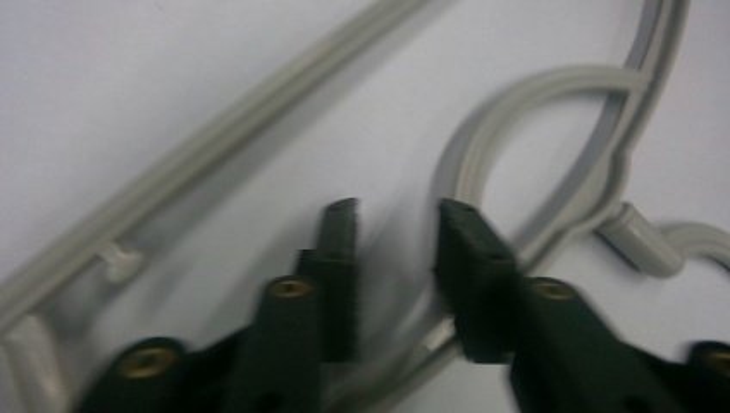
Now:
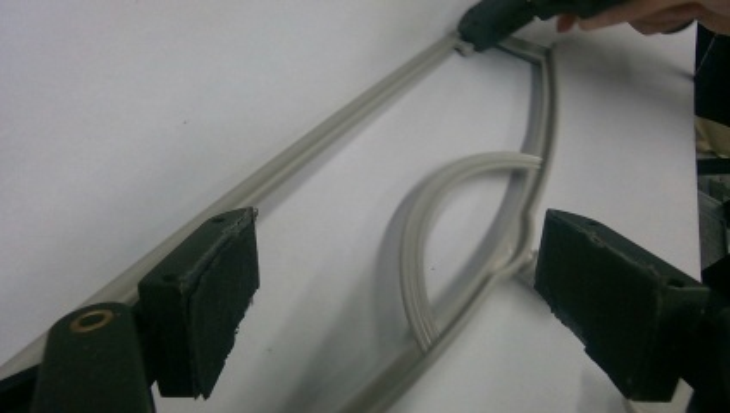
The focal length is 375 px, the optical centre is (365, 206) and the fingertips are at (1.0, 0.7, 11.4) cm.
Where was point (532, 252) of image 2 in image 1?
[622, 203]
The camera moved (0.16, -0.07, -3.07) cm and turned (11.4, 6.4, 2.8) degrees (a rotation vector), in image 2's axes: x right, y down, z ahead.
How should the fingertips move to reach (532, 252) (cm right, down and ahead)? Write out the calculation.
Match in image 1: (622, 203)
Lens distortion: small
Corrected for the turn = (622, 203) rotated by (-11.4, -6.4, -2.8) degrees = (569, 265)
Parallax in x = 569 - 532 = 37 px
Pixels from centre = 569 - 365 = 204 px
Depth = (focal length * move right - pixels from centre * move ahead) / parallax = (375 * 0.16 - 204 * (-3.07)) / 37 = (60 - (-626.28)) / 37 = 686.28 / 37 = 18.5 cm
Right of the camera = (x - centre x) * depth / focal length = (532 - 365) * 18.5 / 375 = 8.2 cm
Down from the camera = (y - centre y) * depth / focal length = (252 - 206) * 18.5 / 375 = 2.3 cm
Offset = (right, down, depth) - fingertips = (8.2, 2.3, 18.5) - (1.0, 0.7, 11.4) = (7.2, 1.6, 7.1) cm
Is that point where the fingertips would close? no
